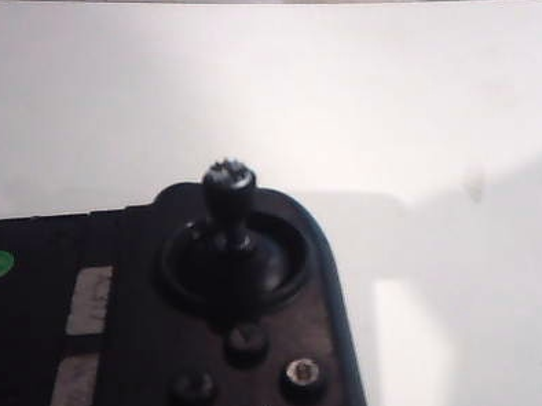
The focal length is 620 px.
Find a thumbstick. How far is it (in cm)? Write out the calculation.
Pixel: (229, 183)
Opposite edges: (229, 160), (229, 251)
Size in pixels = 251 − 160 = 91 px
Real size ≈ 1.7 cm
Depth = focal length × real size ÷ size in pixels = 620 × 1.7 ÷ 91 = 11.6 cm
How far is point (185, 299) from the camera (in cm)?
11.1
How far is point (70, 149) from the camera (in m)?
0.202
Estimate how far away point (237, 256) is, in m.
0.114
